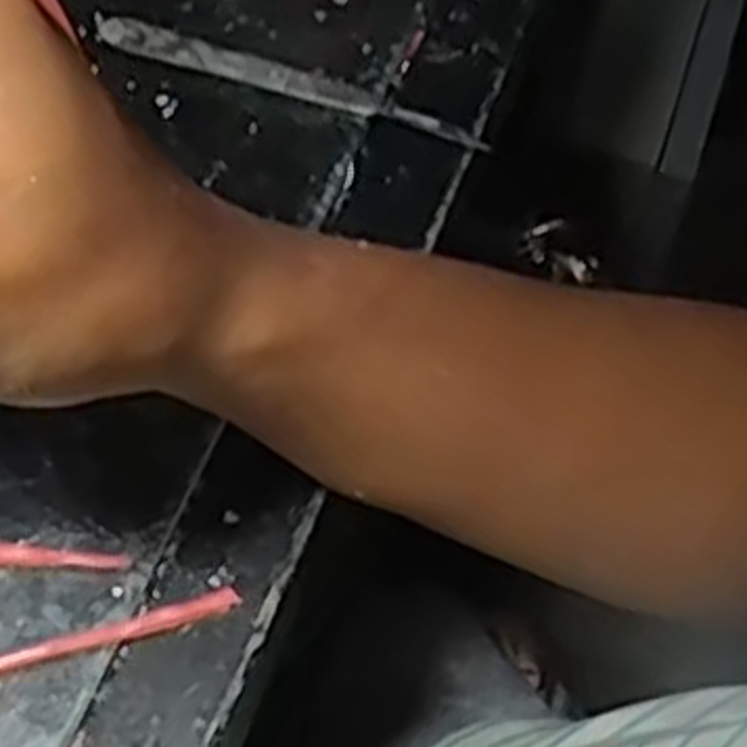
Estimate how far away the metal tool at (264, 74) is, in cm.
44.4
